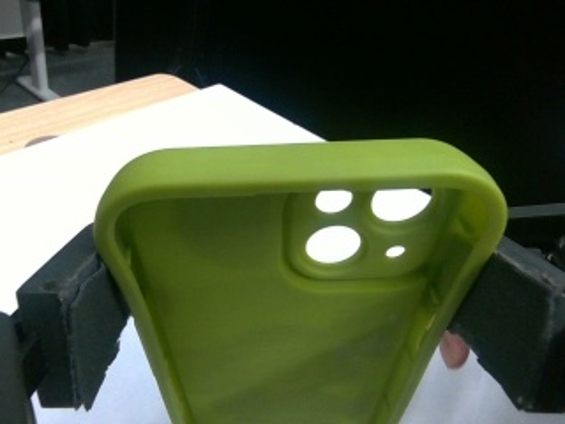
> closer one? point [20, 249] / the green phone case at pixel [248, 310]
A) the green phone case at pixel [248, 310]
B) point [20, 249]
A
> closer one? point [53, 375] / point [327, 281]
A) point [53, 375]
B) point [327, 281]
A
> closer one? point [143, 71] / point [341, 311]
A) point [143, 71]
B) point [341, 311]
B
> What's the distance from my viewpoint to point [431, 267]?
A) 5 inches
B) 2 inches
C) 3 inches
C
> Find the depth of point [479, 294]. Give it in inches. No need to be exact.
3 inches
